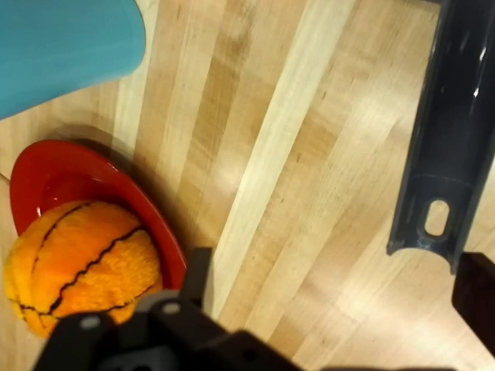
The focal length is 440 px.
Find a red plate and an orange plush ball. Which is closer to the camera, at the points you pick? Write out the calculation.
Red plate: at (64, 174), depth ≈ 43.2 cm
Orange plush ball: at (83, 261), depth ≈ 35.6 cm
Comparison: 35.6 < 43.2
Closer to the camera: orange plush ball
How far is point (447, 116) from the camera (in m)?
0.167
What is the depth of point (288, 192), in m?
0.320
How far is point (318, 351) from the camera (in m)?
0.377
